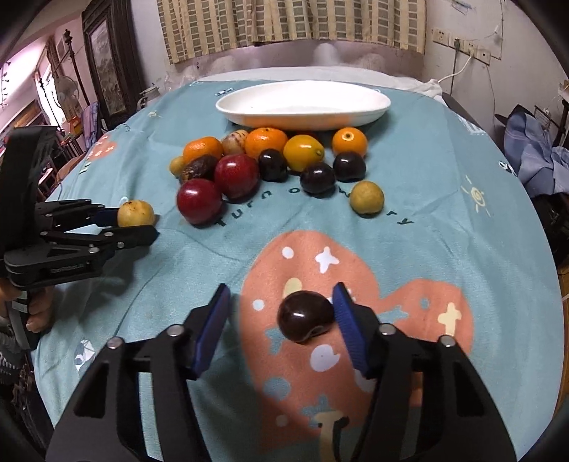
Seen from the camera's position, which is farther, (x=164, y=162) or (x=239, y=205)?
(x=164, y=162)

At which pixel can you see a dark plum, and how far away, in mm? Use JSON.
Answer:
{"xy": [305, 316], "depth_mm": 105}

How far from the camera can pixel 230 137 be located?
22.7 cm

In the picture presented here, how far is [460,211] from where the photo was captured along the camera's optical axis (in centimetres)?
13.5

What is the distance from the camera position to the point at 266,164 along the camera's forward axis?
0.193 m

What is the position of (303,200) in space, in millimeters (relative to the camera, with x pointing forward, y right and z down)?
(182, 19, -27)

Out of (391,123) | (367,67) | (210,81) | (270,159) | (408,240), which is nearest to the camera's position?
(408,240)

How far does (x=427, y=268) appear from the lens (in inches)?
4.57

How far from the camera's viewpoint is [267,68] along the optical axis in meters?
0.604

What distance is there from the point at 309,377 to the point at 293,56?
1284 mm

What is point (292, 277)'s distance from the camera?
0.140 m

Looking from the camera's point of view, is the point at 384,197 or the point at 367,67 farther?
the point at 367,67

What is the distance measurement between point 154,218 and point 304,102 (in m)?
0.307

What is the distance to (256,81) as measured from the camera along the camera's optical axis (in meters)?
0.488

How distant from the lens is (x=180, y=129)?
33.5cm

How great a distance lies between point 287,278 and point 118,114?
1.986 m

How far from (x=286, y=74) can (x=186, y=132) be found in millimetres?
401

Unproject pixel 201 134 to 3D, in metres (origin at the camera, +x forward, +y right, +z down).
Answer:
(0.303, -0.127, -0.154)
